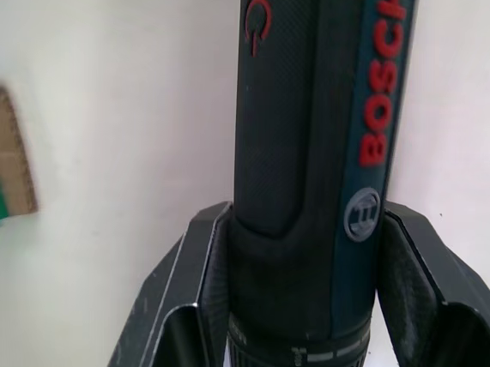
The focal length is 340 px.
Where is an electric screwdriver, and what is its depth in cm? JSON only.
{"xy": [324, 45], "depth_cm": 5.9}
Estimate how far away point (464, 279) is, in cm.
6.1
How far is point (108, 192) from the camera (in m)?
0.108
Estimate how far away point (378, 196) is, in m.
0.070
